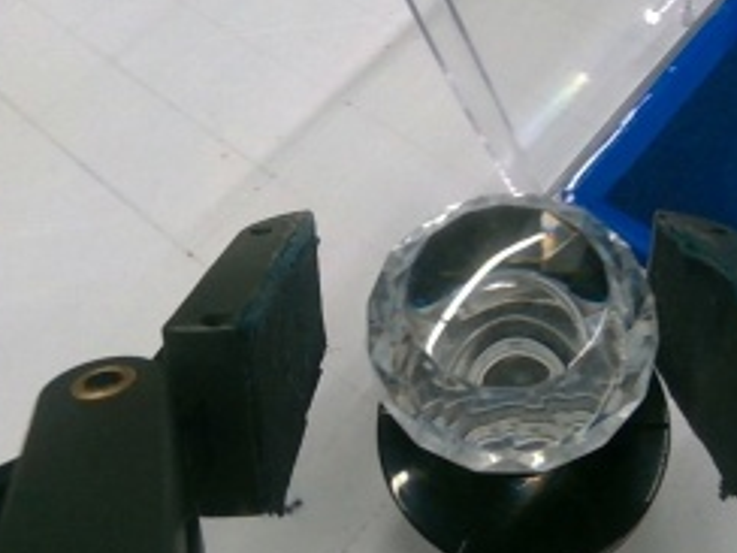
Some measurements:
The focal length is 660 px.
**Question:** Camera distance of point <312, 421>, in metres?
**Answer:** 0.147m

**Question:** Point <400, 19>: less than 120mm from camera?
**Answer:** No

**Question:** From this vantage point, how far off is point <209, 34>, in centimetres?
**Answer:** 21.6cm

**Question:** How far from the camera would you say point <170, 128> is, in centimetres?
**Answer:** 20.1cm

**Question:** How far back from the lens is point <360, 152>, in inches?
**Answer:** 7.1in

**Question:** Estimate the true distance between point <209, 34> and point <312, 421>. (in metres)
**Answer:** 0.133m

